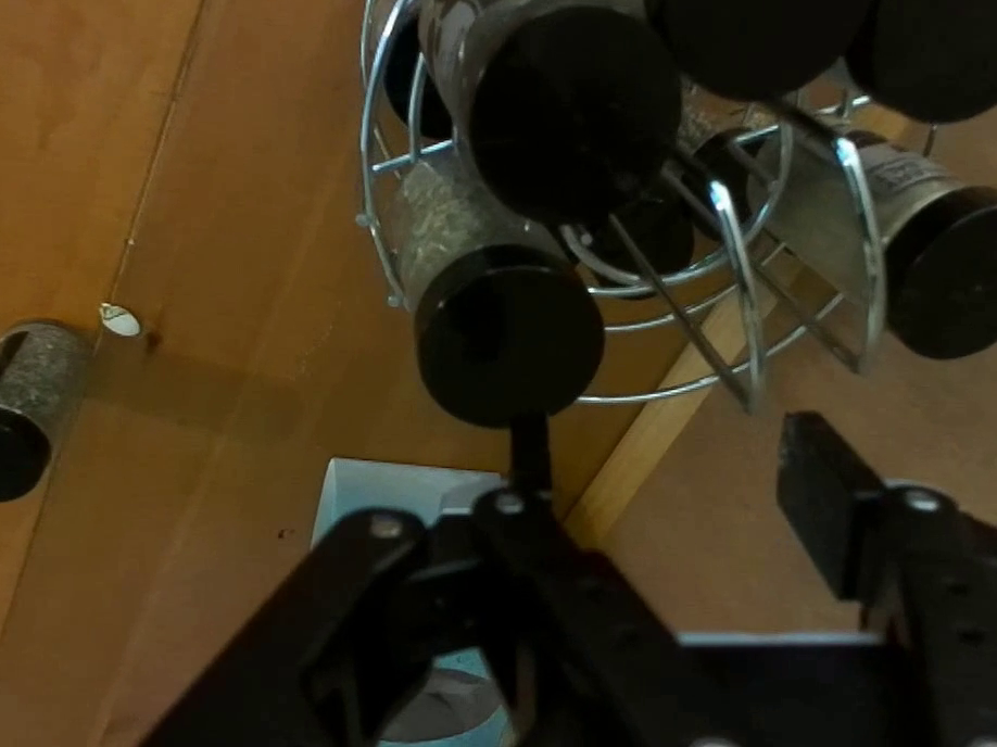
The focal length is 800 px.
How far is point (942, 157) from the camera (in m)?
0.351
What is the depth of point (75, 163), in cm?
35.1
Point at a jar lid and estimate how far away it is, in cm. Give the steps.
Pixel: (508, 321)
Opposite edges: (417, 358), (598, 310)
Size in pixels = sqrt((598 - 417)**2 + (358 - 310)**2) = 187 px
True size ~ 4.0 cm
Distance = focal length * true size / size in pixels = 800 * 4.0 / 187 = 17.1 cm
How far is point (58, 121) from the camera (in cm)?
34.1
